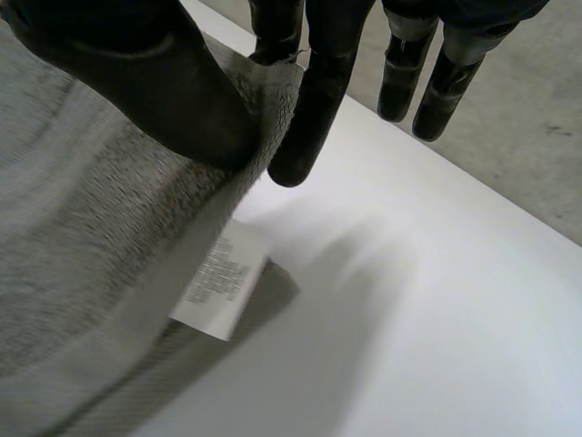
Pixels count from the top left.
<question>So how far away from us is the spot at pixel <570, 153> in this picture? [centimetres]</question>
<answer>47.0</answer>
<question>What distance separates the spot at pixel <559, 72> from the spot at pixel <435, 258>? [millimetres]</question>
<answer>355</answer>
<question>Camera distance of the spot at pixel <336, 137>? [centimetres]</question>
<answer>41.8</answer>
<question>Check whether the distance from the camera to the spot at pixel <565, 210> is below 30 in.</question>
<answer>yes</answer>
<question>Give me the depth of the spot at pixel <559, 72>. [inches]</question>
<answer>17.8</answer>
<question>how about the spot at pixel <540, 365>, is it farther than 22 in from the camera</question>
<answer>no</answer>
